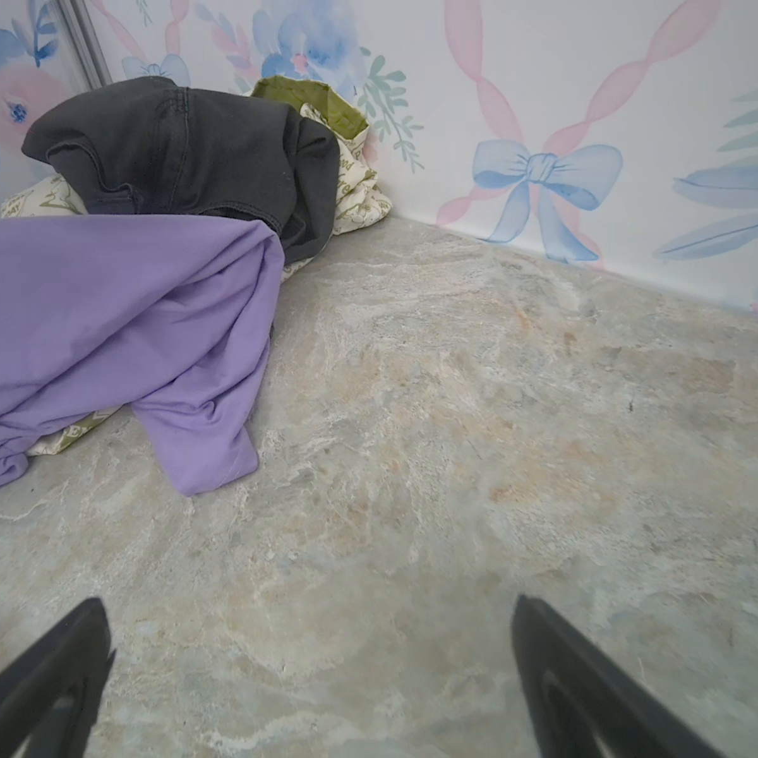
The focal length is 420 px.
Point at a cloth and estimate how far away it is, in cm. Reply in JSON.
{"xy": [152, 146], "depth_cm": 41.7}
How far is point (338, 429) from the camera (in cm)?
36.3
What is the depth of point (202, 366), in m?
0.372
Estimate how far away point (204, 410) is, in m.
0.354
